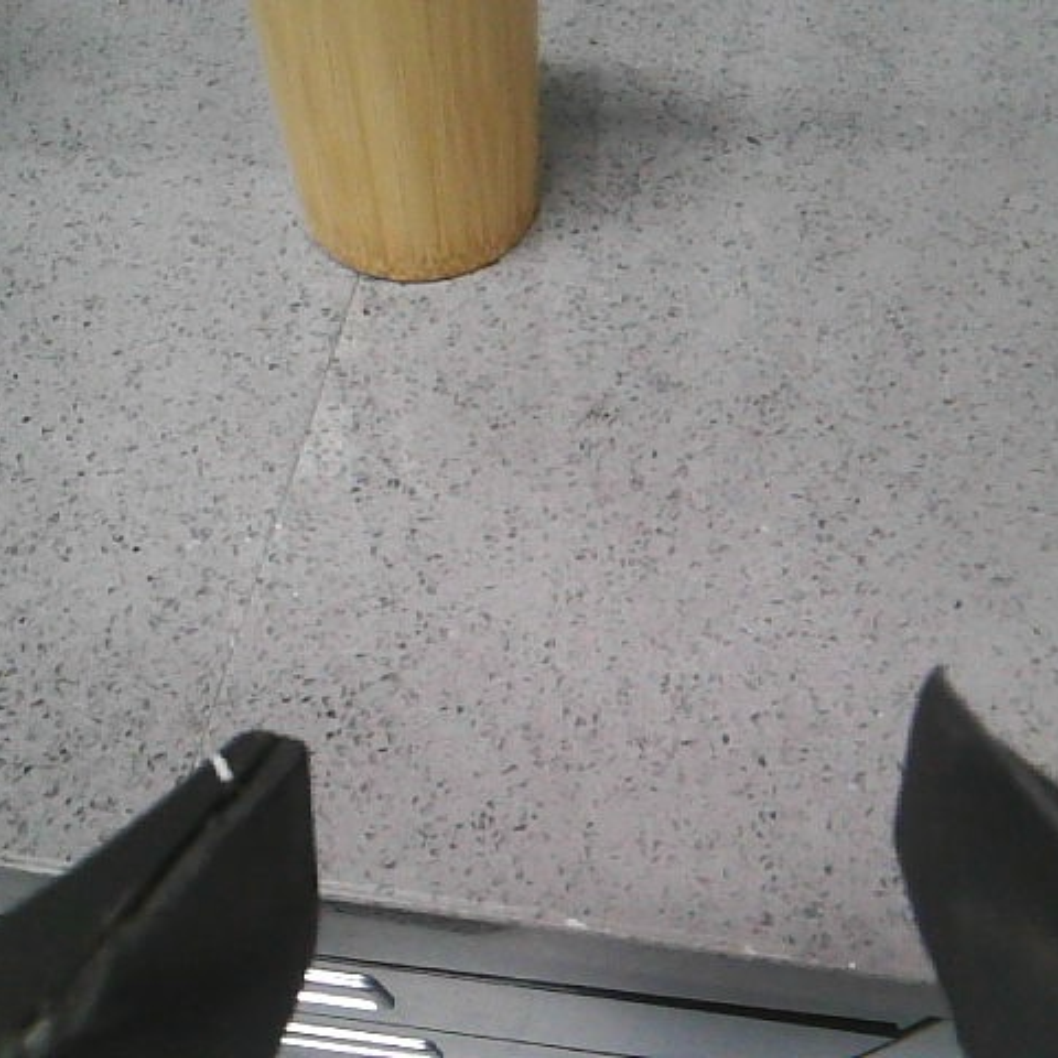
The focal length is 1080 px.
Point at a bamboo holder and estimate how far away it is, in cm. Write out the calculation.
Position in the image: (402, 98)
Opposite edges: (285, 139), (536, 139)
Apparent size = 536 - 285 = 251 px
Real size ≈ 7.4 cm
Depth = focal length · real size / apparent size = 1080 · 7.4 / 251 = 31.8 cm
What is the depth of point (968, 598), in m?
0.291
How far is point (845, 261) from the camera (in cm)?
35.8
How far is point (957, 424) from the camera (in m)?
0.323
